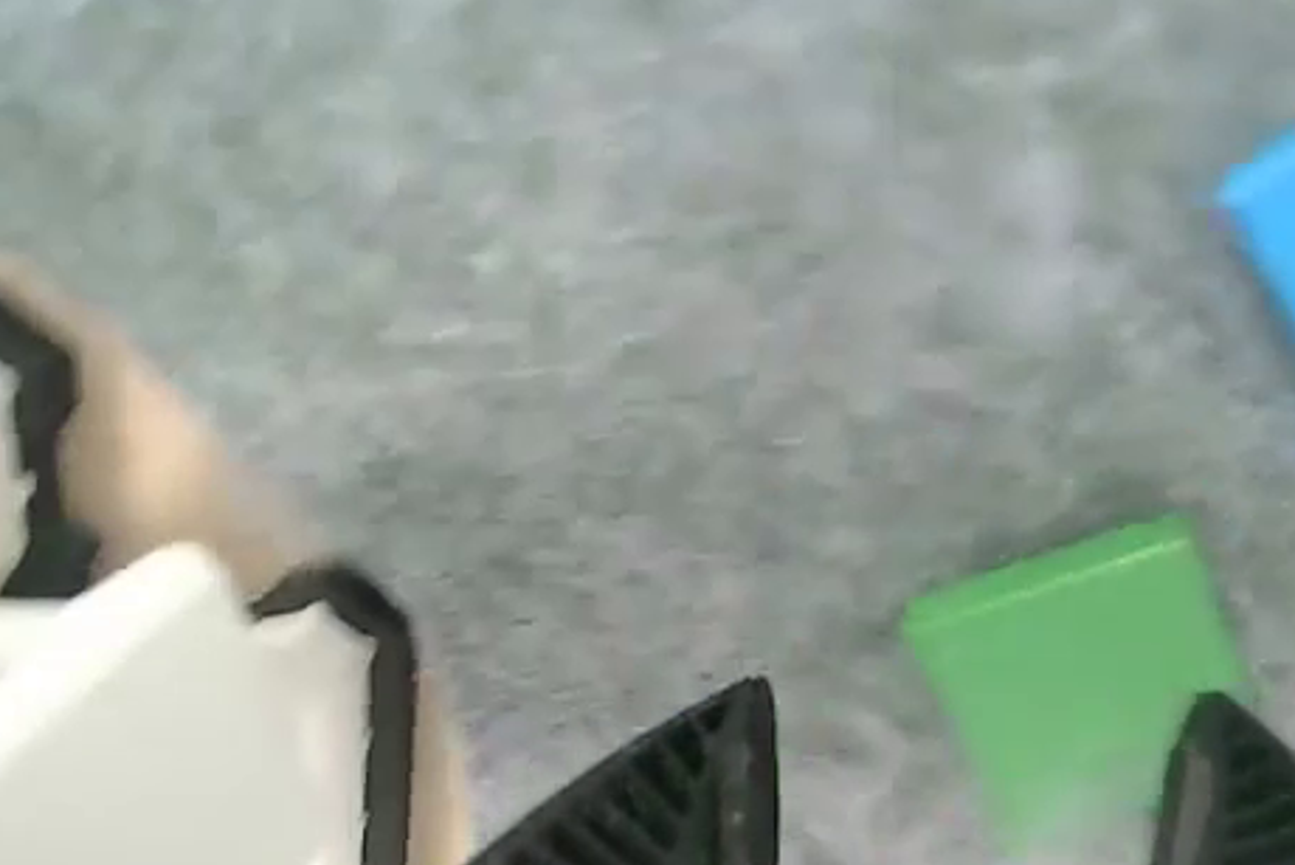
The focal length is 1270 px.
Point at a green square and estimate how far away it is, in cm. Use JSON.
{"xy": [1068, 657], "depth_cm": 15.5}
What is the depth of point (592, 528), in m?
0.16
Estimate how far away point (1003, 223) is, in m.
0.14
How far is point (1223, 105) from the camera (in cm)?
13.2
